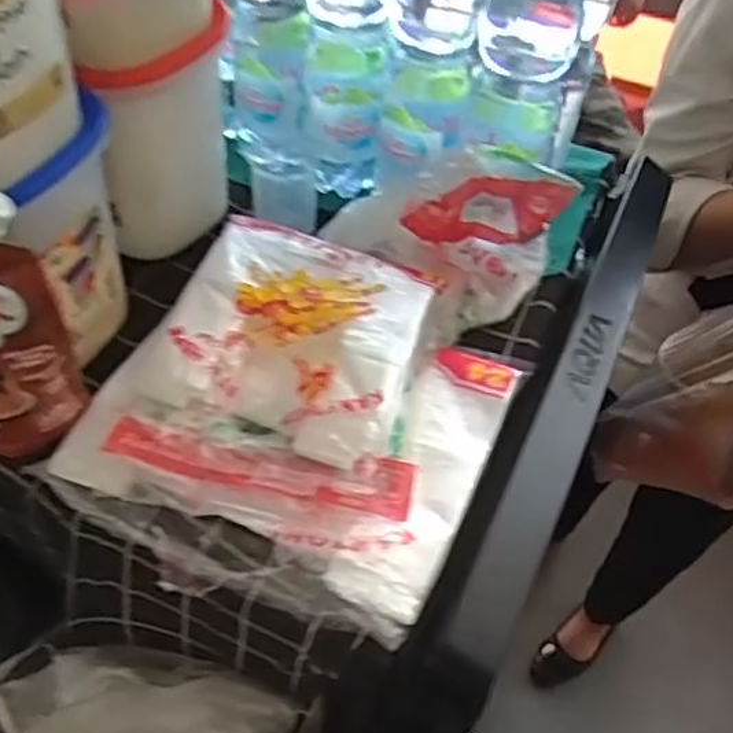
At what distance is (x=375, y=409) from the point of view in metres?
0.48

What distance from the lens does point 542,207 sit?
59.3cm

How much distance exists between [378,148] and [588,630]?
119.6cm

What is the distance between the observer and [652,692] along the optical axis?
151.2cm

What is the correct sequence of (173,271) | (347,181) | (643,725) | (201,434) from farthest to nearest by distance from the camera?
(643,725), (347,181), (173,271), (201,434)

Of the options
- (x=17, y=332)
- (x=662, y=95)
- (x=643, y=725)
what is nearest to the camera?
(x=17, y=332)

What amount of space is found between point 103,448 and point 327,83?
34.7 centimetres

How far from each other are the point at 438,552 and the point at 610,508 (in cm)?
112.1

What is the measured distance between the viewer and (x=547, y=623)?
156.1 cm

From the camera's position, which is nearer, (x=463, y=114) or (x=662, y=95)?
(x=463, y=114)

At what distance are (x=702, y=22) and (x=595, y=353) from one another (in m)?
0.39

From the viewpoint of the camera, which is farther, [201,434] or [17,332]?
[201,434]

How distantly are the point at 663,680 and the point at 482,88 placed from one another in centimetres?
135.7

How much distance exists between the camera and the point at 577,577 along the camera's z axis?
1540 mm

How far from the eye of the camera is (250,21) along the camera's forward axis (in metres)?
0.61

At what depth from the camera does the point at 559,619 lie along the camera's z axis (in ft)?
5.11

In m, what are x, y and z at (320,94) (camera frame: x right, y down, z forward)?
(-0.037, -0.212, 0.633)

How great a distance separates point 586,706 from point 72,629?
125.5 centimetres

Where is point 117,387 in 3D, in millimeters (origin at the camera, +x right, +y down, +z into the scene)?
(-160, 15, 500)

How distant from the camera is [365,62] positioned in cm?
60.9

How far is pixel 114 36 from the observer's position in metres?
0.50

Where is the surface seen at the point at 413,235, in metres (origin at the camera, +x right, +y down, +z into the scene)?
(0.035, -0.096, 0.592)

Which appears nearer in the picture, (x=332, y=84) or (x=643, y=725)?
(x=332, y=84)
